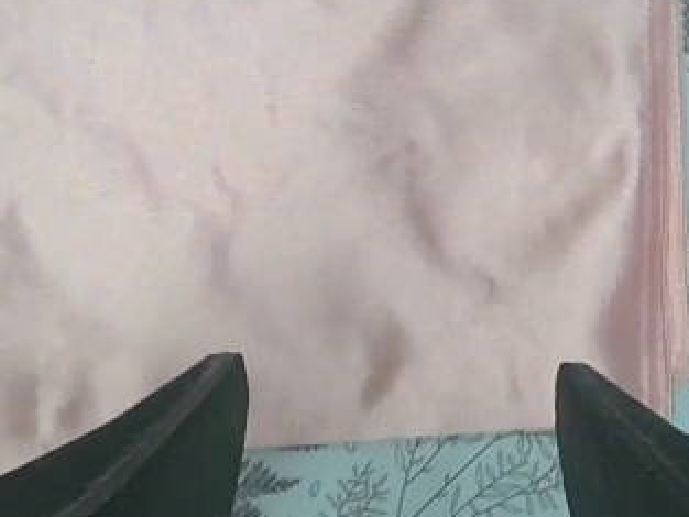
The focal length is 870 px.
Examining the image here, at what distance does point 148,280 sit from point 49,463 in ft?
0.458

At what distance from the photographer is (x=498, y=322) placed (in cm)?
24.8

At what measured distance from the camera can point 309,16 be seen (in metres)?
0.230

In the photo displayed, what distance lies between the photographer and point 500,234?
244mm

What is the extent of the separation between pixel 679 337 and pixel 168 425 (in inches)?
7.39

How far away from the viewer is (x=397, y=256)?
24.2 cm

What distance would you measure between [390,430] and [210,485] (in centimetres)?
12.6

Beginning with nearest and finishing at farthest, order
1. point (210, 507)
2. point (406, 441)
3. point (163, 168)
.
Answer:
point (210, 507)
point (163, 168)
point (406, 441)

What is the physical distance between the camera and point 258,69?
0.231 m

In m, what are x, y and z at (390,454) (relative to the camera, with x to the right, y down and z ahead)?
(0.014, 0.058, 0.252)

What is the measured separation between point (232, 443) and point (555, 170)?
0.456ft

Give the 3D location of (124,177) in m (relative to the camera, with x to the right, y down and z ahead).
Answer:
(-0.057, -0.021, 0.231)

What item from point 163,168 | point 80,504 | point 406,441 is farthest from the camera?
point 406,441

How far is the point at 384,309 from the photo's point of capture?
243mm

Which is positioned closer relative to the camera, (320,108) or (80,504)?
(80,504)

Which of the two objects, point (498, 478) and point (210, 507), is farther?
point (498, 478)

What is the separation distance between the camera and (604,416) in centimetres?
11.2

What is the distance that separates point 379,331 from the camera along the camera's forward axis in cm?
24.4

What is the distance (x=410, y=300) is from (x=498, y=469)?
0.197ft

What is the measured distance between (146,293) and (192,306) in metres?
0.013

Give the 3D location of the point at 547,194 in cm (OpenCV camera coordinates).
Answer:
(5.8, -1.8, 24.4)

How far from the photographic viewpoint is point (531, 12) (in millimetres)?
237

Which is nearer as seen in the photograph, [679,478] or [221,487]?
[679,478]
